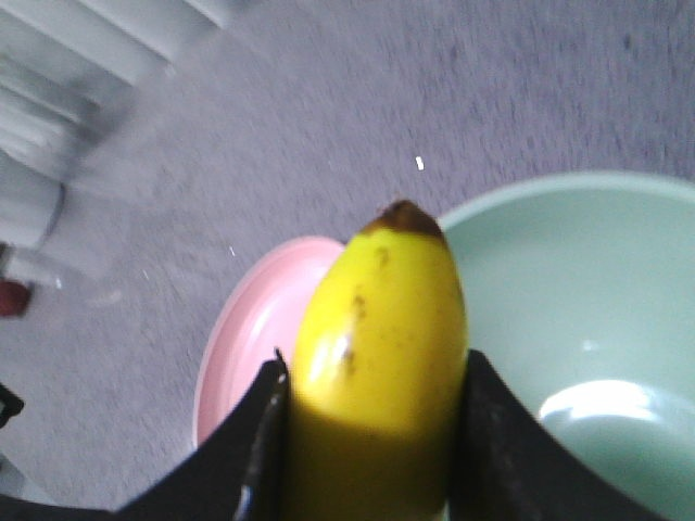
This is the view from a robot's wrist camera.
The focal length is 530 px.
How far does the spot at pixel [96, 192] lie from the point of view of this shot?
The depth is 933 millimetres.
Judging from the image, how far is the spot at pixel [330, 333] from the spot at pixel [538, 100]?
Somewhere around 278 millimetres.
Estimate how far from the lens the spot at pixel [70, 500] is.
It's roughly 560 millimetres from the lens.
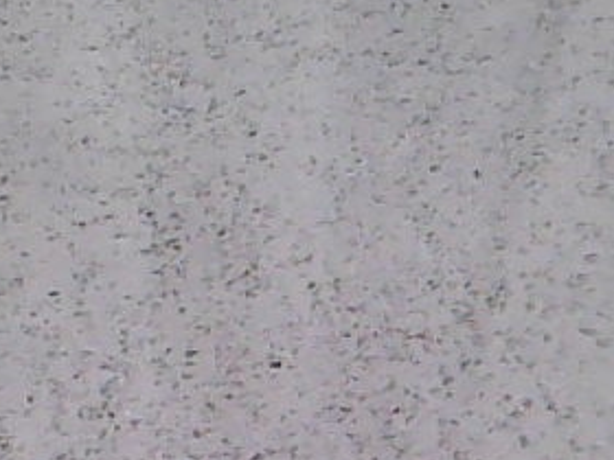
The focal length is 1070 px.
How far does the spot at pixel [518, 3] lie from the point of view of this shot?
The depth is 359 millimetres.
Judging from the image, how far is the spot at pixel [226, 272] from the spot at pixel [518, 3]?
Somewhere around 148 millimetres.
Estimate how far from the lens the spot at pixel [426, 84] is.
It's roughly 329 millimetres from the lens.
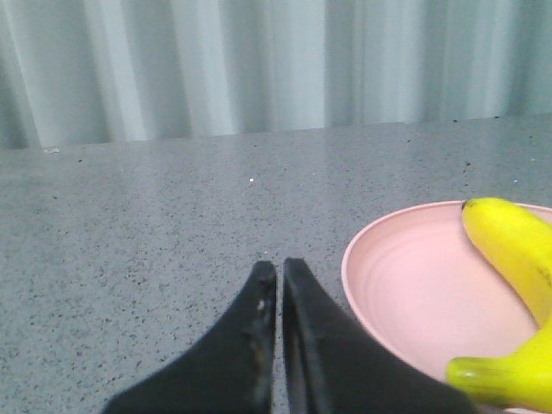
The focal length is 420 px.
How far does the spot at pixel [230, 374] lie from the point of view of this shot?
The depth is 60 millimetres.
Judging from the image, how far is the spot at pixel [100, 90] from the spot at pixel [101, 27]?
Somewhere around 96 millimetres.
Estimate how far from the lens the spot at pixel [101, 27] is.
It's roughly 637 millimetres from the lens.
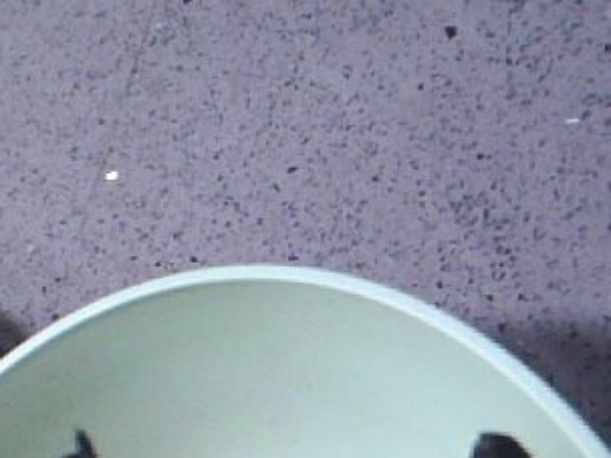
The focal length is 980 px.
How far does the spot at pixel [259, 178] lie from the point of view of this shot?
The depth is 349 millimetres.
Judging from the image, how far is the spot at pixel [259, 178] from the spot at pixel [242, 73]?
Somewhere around 52 millimetres.
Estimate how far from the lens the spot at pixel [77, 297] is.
It's roughly 363 millimetres from the lens.
